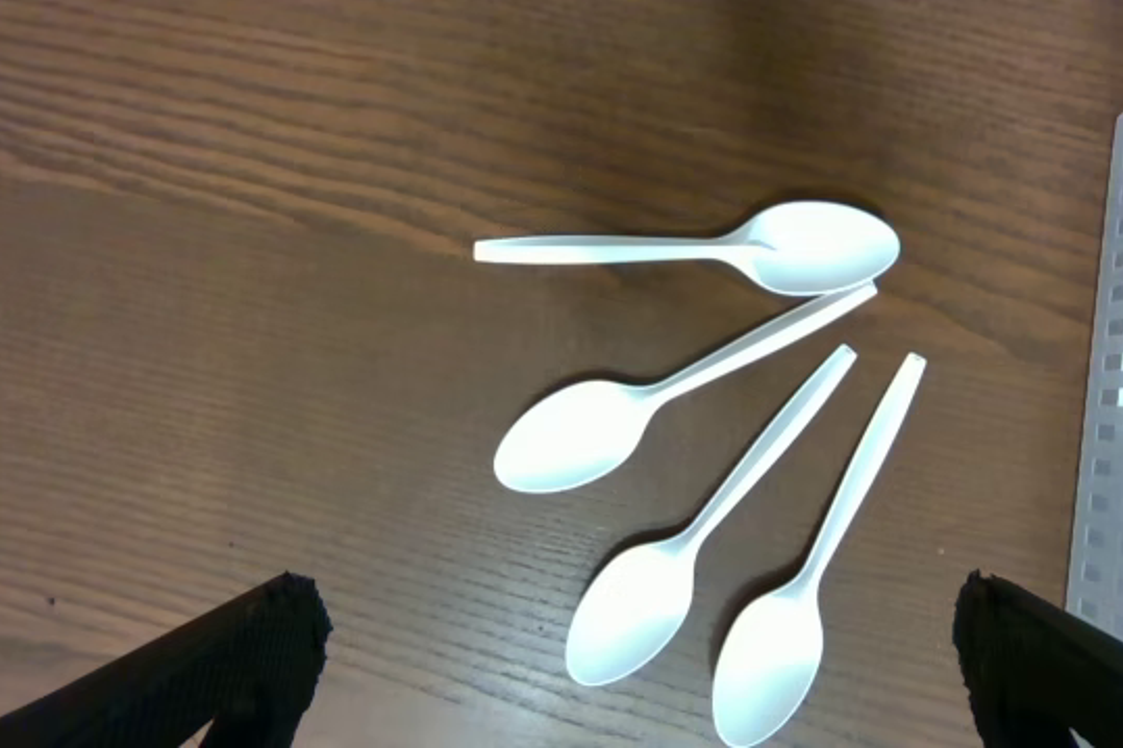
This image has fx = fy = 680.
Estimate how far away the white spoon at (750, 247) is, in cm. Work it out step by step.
Physical size: about 17.0 cm
Endpoints: (476, 247), (899, 247)
Size in the image = 899 - 476 = 423 px
Distance = focal length * physical size / size in the image = 680 * 17.0 / 423 = 27.3 cm
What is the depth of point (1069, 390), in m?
0.27
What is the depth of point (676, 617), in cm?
26.8
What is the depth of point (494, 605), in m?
0.28
